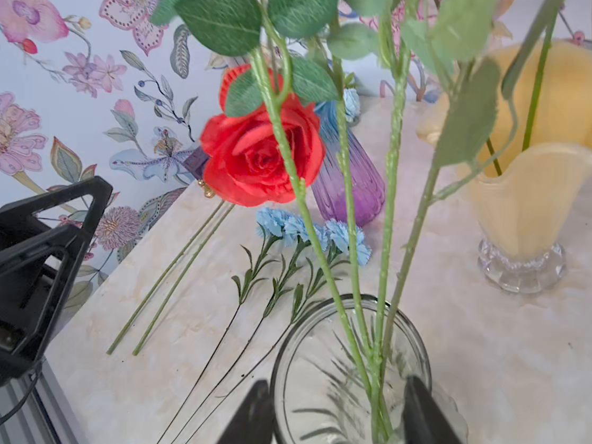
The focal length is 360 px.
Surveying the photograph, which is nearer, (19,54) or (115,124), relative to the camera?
(19,54)

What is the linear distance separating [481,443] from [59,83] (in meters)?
0.81

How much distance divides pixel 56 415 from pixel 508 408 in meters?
0.66

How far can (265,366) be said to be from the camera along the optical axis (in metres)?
0.49

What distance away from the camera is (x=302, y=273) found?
0.54m

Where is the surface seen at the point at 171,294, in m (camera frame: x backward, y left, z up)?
(-0.630, 0.203, -0.110)

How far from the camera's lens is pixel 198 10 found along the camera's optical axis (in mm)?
162

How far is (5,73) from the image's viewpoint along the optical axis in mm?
622

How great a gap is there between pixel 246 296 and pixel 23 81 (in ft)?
1.65

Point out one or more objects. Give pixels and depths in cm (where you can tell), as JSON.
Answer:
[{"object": "clear glass vase", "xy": [313, 419]}, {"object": "yellow vase", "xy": [543, 182], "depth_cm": 23.2}]

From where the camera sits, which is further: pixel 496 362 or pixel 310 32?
pixel 496 362

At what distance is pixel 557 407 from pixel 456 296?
0.14 meters

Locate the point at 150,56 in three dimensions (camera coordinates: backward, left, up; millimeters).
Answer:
(-764, 297, 323)

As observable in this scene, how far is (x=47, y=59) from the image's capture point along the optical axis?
0.65 m

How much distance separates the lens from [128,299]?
2.307 feet

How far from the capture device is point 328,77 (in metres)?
0.19

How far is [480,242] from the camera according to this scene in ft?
1.41

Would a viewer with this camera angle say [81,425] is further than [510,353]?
Yes
